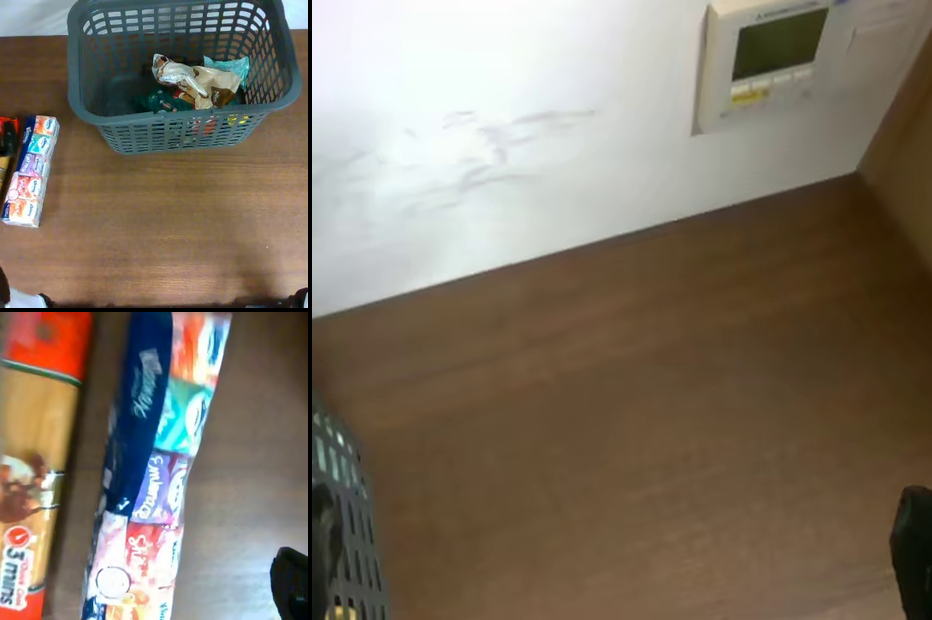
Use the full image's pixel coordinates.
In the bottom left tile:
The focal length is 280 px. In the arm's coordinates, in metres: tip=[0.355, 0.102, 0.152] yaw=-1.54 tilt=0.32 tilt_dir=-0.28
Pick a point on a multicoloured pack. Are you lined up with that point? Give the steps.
Multicoloured pack: at (154, 458)
Going straight down, the gripper lands at: (121, 491)
Gap right in the picture ≈ 0.023 m
Gap up in the picture ≈ 0.024 m
Picture right, in the arm's axes = (cos(yaw), sin(yaw)) = (cos(-1.54), sin(-1.54)) = (0.031, -1.000)
Picture up, in the arm's axes = (-sin(yaw), cos(yaw)) = (1.000, 0.031)
Move = gap right · picture right + gap up · picture up = 0.023 · (0.031, -1.000) + 0.024 · (1.000, 0.031) = (0.025, -0.022) m
Goal = tip + move = (0.355, 0.102) + (0.025, -0.022) = (0.380, 0.080) m
Length of the move = √(0.025² + (-0.022)²) = 0.033 m
Lined up (within 0.02 m)? 0.033 ≥ 0.02, so no
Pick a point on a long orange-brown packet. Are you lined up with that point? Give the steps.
Long orange-brown packet: at (17, 458)
Going straight down, the gripper lands at: (121, 491)
Gap right in the picture ≈ -0.079 m
Gap up in the picture ≈ 0.021 m
Picture right, in the arm's axes = (cos(yaw), sin(yaw)) = (cos(-1.54), sin(-1.54)) = (0.031, -1.000)
Picture up, in the arm's axes = (-sin(yaw), cos(yaw)) = (1.000, 0.031)
Move = gap right · picture right + gap up · picture up = -0.079 · (0.031, -1.000) + 0.021 · (1.000, 0.031) = (0.019, 0.080) m
Goal = tip + move = (0.355, 0.102) + (0.019, 0.080) = (0.374, 0.182) m
Length of the move = √(0.019² + 0.080²) = 0.082 m
Lined up (within 0.02 m)? 0.082 ≥ 0.02, so no
